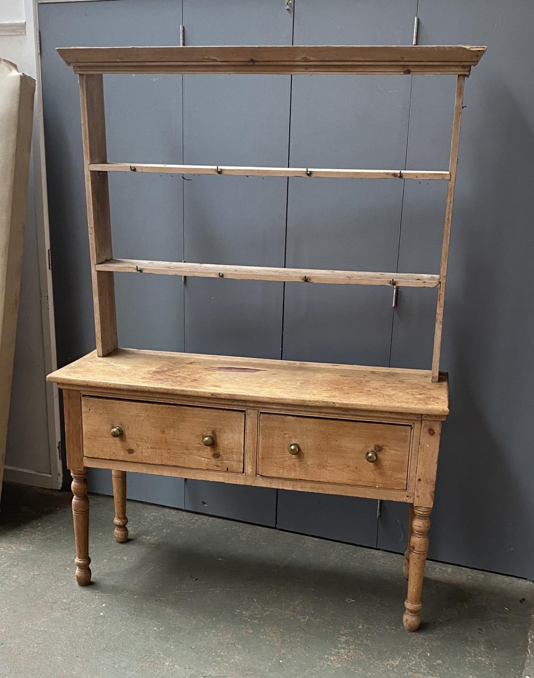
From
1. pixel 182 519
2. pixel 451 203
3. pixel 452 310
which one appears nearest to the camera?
pixel 451 203

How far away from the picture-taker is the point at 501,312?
8.14 ft

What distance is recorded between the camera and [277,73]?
7.05ft

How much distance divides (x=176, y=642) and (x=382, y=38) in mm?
2348

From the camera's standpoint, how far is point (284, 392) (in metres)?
2.19

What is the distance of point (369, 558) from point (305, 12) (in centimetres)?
228

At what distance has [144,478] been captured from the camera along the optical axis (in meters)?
3.13

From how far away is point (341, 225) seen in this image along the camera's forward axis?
260 cm

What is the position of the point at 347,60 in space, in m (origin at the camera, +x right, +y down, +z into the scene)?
(0.26, -0.92, 2.07)

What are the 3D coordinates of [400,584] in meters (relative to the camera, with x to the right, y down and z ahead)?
(0.55, 1.02, 2.59)

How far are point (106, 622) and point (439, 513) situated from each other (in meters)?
1.42

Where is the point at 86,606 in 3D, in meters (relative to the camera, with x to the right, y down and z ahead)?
(-0.69, 1.02, 2.39)

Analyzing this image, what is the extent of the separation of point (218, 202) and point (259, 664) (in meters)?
1.81

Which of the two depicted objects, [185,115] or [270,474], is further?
[185,115]

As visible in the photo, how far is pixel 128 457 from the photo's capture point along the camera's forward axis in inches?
92.4

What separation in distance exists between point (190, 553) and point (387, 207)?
171 cm

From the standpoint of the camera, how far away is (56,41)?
2805mm

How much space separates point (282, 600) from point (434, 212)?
1645 millimetres

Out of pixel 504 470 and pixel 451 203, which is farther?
pixel 504 470

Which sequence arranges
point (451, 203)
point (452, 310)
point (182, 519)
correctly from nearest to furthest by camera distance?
point (451, 203)
point (452, 310)
point (182, 519)

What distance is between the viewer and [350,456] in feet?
7.13

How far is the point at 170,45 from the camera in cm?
261
